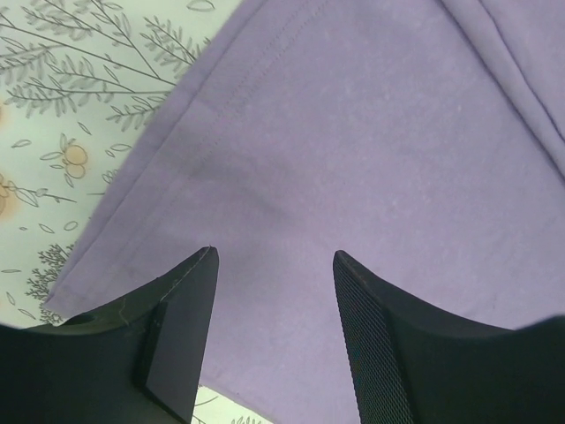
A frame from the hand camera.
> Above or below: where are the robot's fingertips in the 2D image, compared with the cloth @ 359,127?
below
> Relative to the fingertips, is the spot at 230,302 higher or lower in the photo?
lower
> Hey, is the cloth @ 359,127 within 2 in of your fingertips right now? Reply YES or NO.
NO
